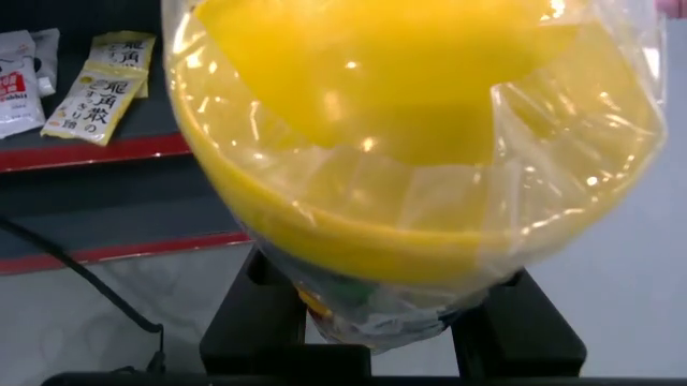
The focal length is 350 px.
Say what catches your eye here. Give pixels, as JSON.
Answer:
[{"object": "yellow lid", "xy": [419, 129]}]

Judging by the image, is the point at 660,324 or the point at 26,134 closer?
the point at 26,134

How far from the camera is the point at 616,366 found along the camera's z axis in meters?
1.057

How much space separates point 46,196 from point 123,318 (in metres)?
0.438

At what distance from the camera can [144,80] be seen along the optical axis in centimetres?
73.3

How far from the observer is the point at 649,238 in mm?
1253

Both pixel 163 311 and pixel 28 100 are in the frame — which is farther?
pixel 163 311

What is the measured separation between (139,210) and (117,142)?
437 millimetres

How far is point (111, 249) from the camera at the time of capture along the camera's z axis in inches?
39.84

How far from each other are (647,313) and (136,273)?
1609 mm

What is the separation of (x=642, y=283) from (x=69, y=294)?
70.93 inches

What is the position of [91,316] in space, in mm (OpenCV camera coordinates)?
(-719, 350, 1006)

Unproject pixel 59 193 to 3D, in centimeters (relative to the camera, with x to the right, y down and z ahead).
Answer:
(-85.6, -0.4, 106.0)

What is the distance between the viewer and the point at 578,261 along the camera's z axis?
119.1 cm

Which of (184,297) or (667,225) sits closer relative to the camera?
(184,297)

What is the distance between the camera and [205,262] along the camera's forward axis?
1.095 meters

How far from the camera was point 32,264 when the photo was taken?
1.005m

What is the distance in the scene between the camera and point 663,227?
127.6cm
